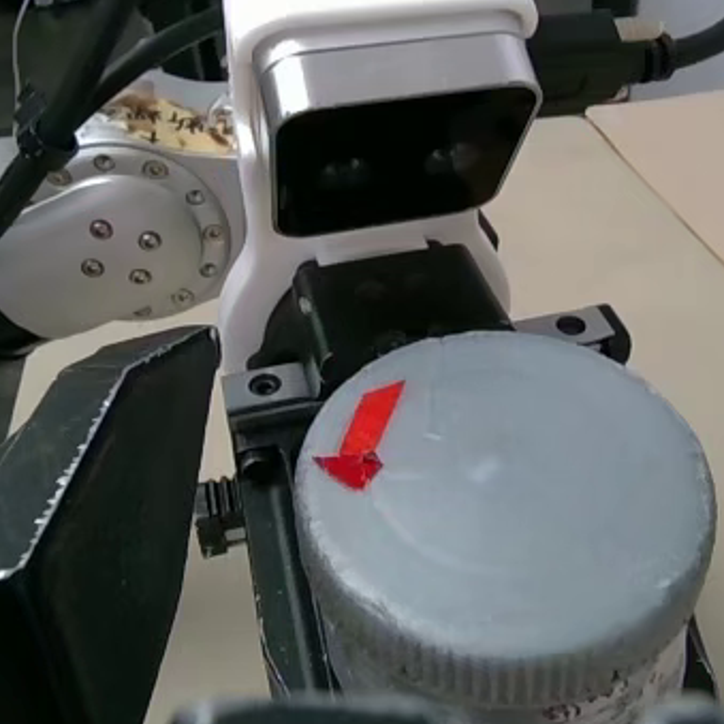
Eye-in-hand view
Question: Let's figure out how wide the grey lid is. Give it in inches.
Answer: 1.7 in.

